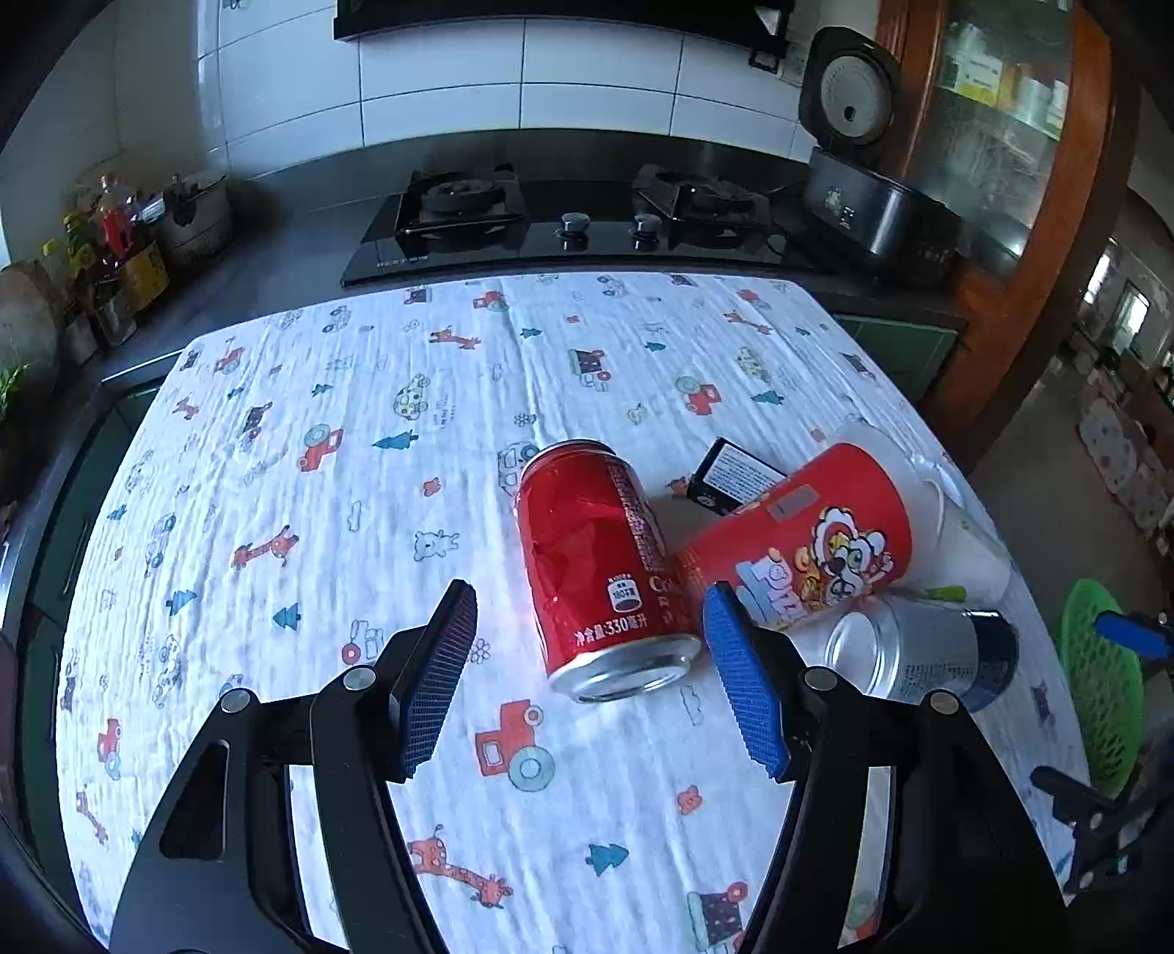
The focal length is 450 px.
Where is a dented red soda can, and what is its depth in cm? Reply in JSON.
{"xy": [602, 566], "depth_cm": 17.0}
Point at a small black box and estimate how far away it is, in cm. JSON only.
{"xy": [734, 474], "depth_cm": 26.2}
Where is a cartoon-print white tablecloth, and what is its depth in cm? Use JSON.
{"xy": [331, 514], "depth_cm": 24.5}
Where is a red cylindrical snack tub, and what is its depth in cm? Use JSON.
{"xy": [800, 544], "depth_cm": 17.0}
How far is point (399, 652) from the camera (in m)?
0.084
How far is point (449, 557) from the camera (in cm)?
23.5
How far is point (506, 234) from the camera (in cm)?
56.6
